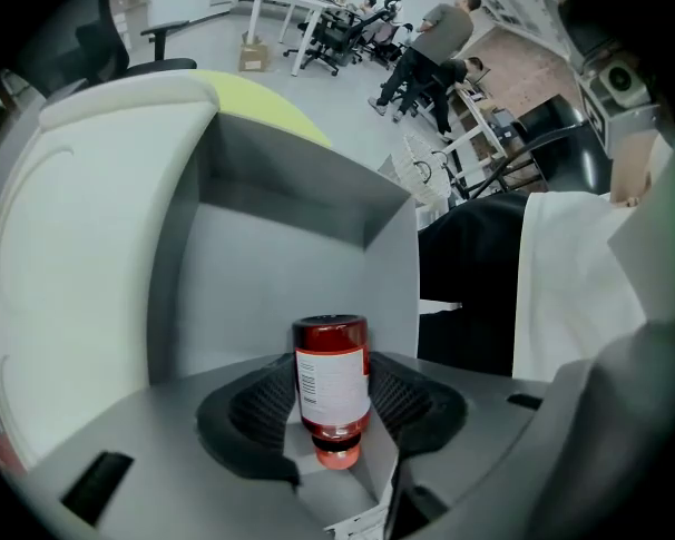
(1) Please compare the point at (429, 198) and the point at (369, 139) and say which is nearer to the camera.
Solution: The point at (429, 198)
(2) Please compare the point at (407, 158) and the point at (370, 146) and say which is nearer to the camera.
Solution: The point at (407, 158)
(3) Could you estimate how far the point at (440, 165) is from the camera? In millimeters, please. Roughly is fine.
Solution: 864 millimetres
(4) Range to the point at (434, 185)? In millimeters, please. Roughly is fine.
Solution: 888 millimetres
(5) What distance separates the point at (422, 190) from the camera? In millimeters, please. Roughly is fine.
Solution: 802 millimetres
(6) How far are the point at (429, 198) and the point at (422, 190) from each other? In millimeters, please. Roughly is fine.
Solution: 75 millimetres
